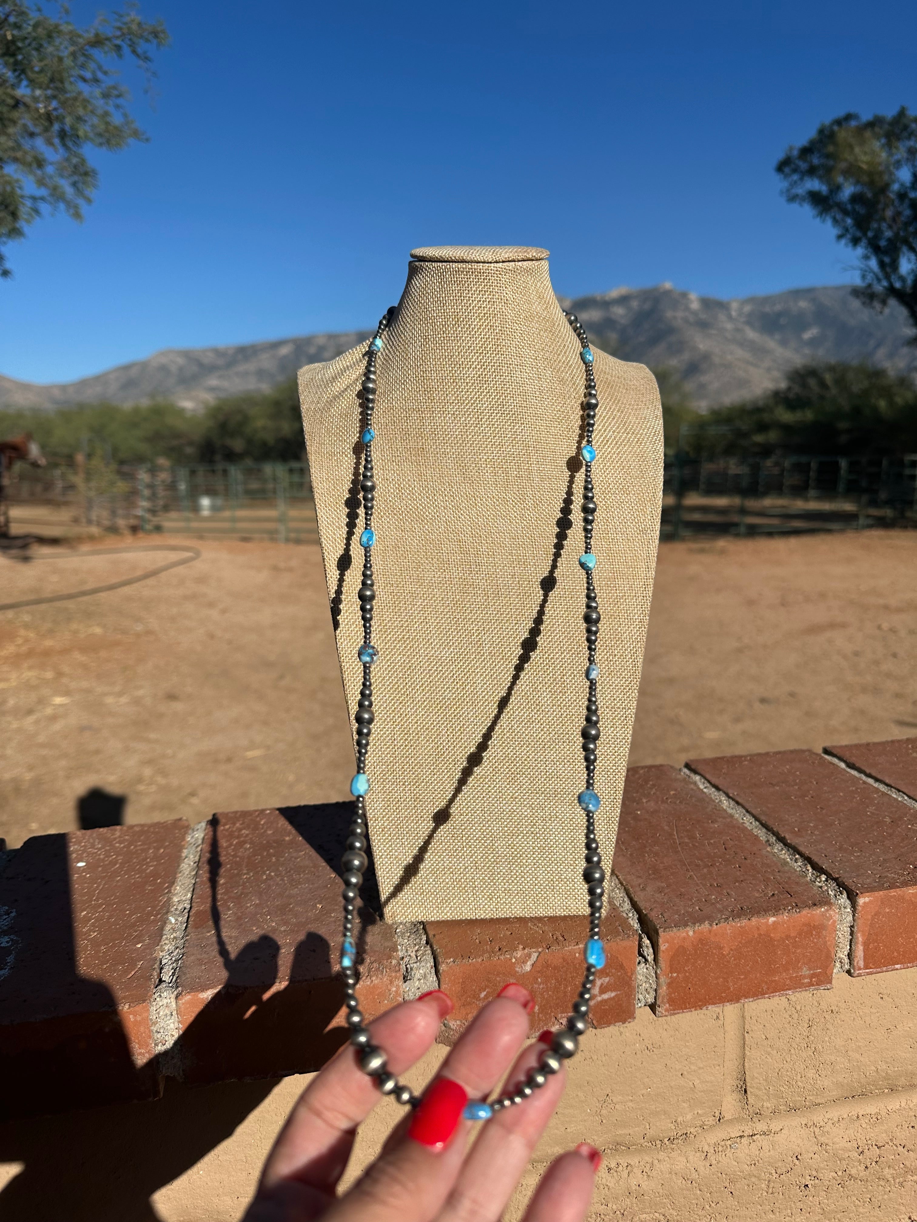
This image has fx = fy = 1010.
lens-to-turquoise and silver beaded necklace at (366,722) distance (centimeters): 47
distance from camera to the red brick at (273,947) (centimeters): 49
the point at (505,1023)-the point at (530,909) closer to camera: point at (505,1023)
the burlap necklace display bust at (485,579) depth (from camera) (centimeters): 51
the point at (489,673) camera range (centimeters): 52
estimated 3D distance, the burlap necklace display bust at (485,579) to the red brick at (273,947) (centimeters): 21
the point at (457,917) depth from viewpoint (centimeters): 53
